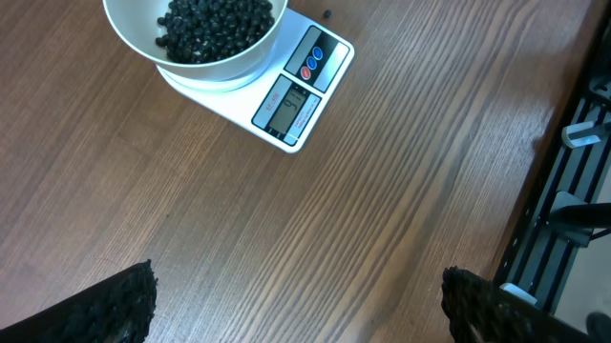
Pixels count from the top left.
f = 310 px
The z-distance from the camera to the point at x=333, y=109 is 36.7 centimetres.
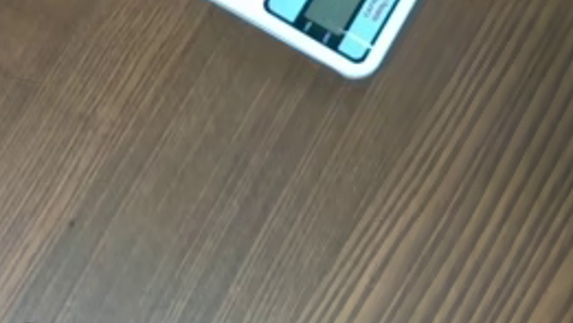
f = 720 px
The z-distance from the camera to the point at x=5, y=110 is 37.0 centimetres.
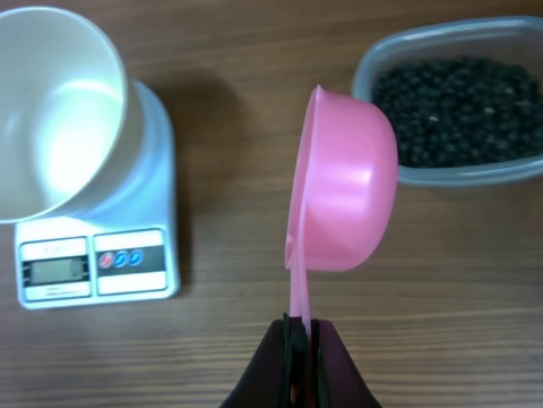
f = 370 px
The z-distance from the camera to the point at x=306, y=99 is 35.3 centimetres.
